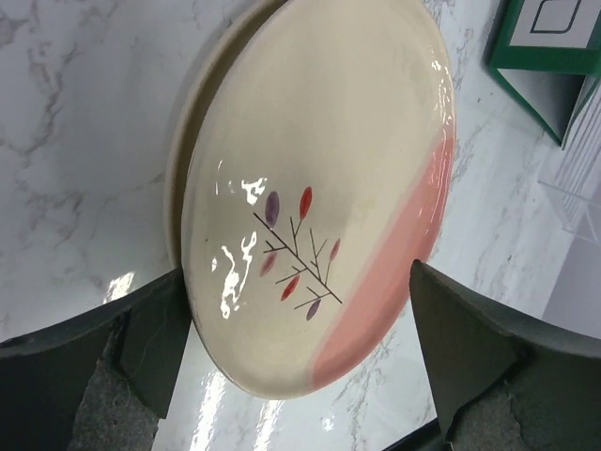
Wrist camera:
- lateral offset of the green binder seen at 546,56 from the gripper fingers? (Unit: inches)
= 6.7 to the right
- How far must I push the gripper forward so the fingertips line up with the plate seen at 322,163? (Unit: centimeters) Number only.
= 5.0
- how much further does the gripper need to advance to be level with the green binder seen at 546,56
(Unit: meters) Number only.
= 0.172
